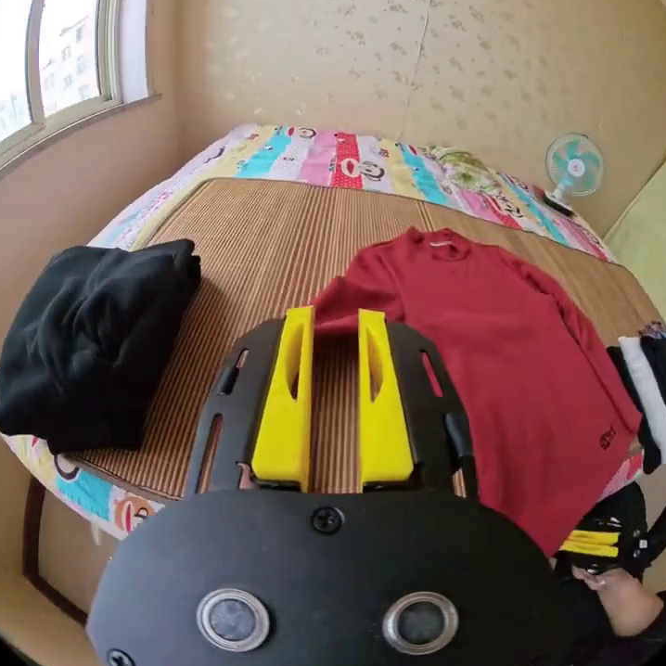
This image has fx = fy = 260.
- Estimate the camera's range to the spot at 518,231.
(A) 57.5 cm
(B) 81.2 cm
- B
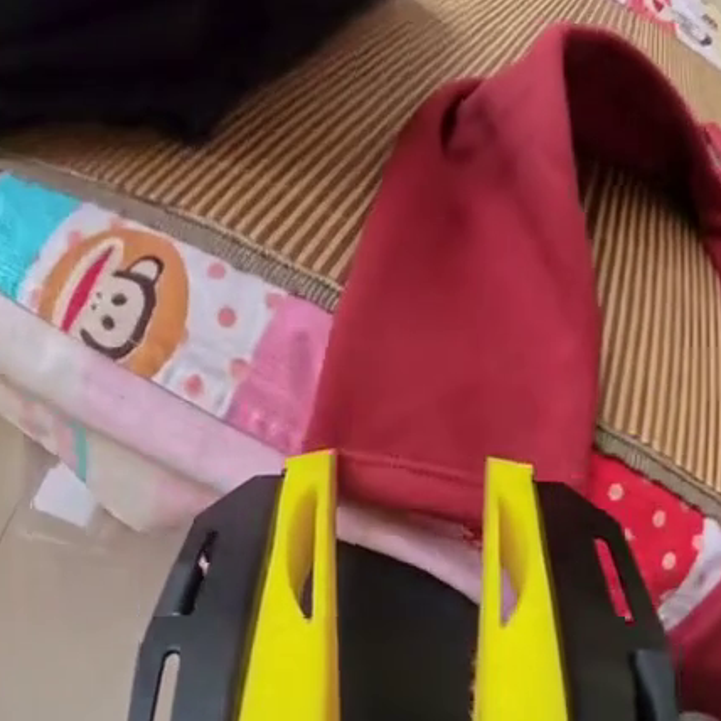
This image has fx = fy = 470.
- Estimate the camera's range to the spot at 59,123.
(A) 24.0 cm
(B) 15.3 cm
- A
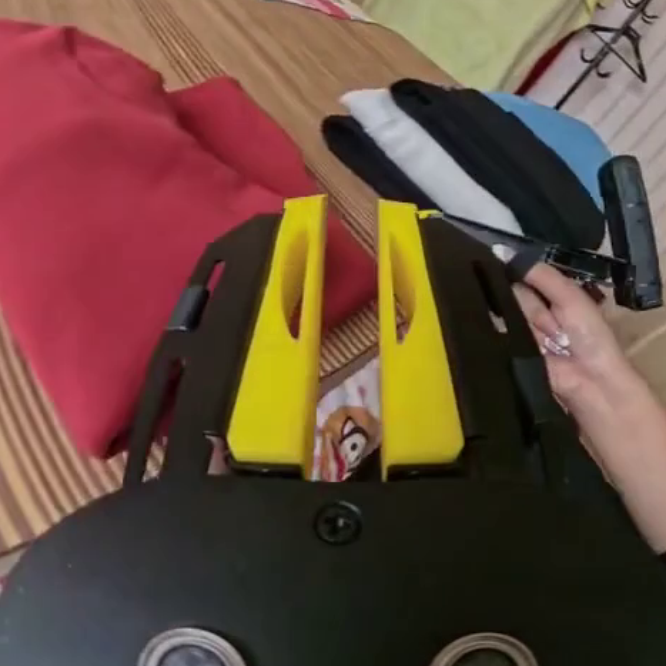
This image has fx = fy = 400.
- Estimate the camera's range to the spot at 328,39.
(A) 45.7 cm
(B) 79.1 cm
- B
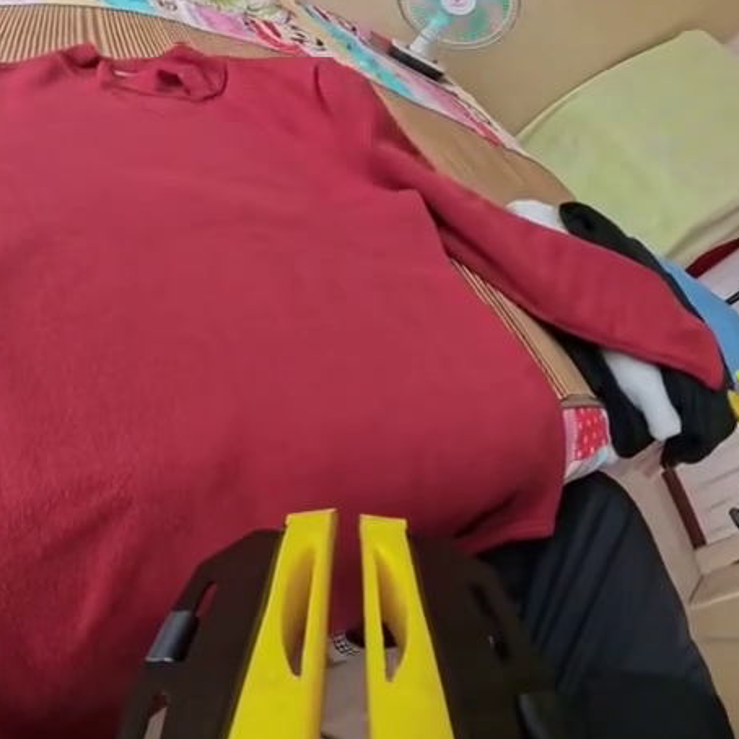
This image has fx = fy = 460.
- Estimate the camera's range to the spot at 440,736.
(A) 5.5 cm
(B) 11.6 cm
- A
